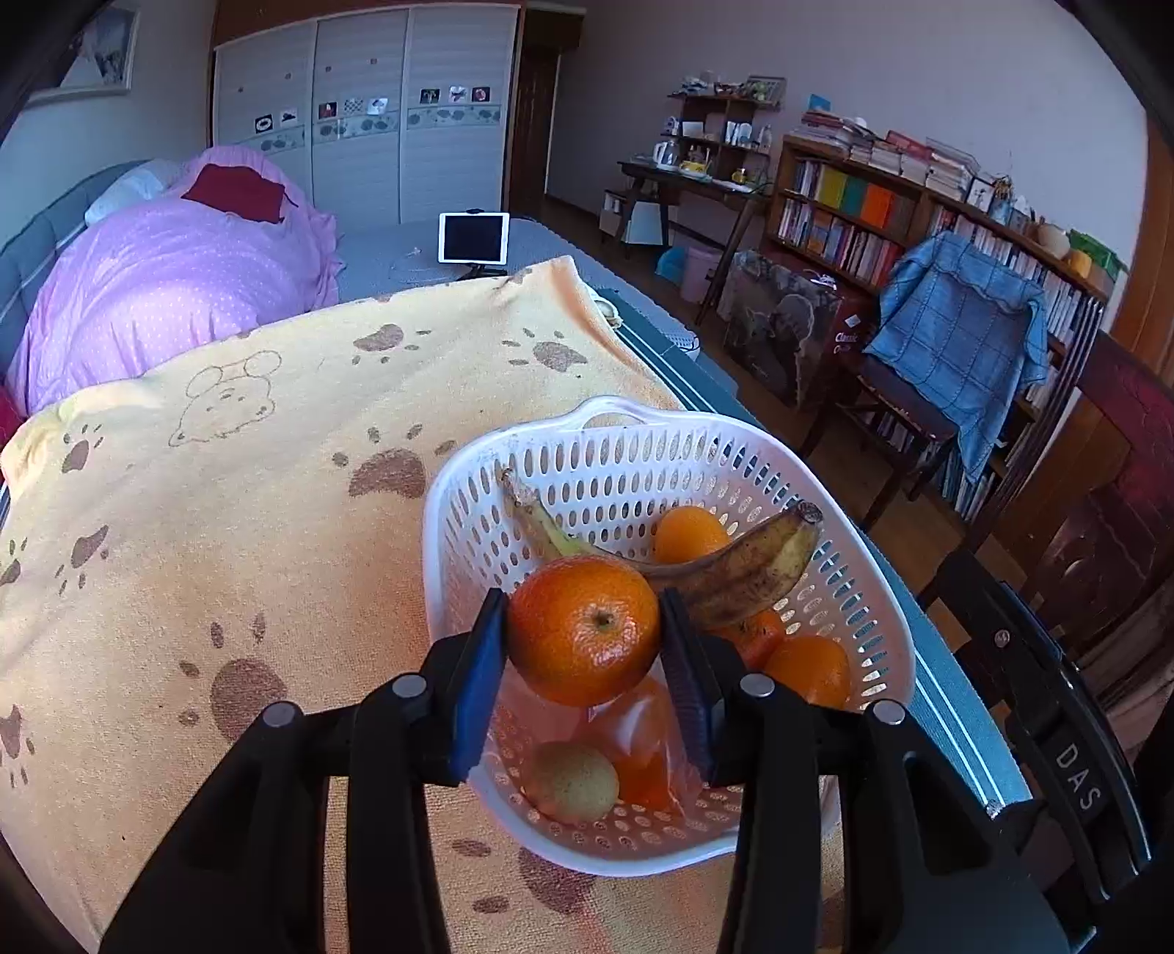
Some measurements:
- If you covered the right half of this photo with your hand, would most of the towel at column 210, row 541 still be visible?
(A) no
(B) yes
- (B)
- Which image half, right or left, should the arm drop a lid in so it is on the other side from the part of the towel at column 210, row 541?
(A) left
(B) right
- (B)
